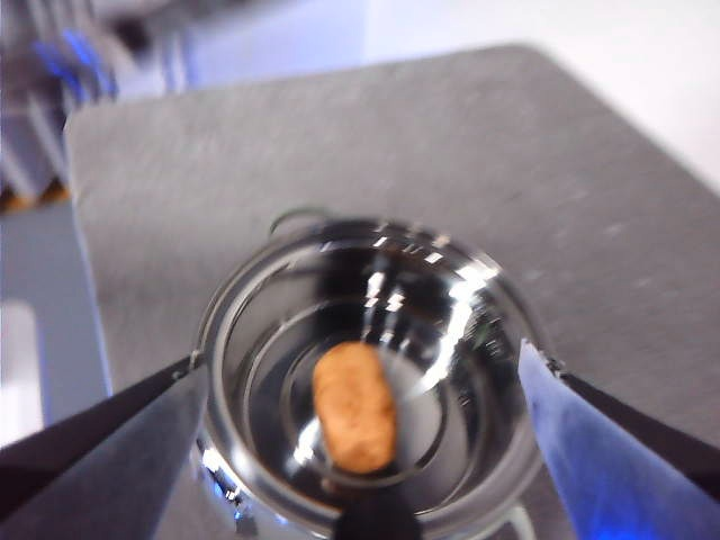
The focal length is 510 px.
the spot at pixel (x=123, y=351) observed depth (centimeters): 46
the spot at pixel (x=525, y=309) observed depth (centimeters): 37
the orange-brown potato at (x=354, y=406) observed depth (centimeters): 39
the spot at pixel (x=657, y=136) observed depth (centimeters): 75
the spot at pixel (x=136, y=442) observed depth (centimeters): 8
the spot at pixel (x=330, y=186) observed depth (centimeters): 62
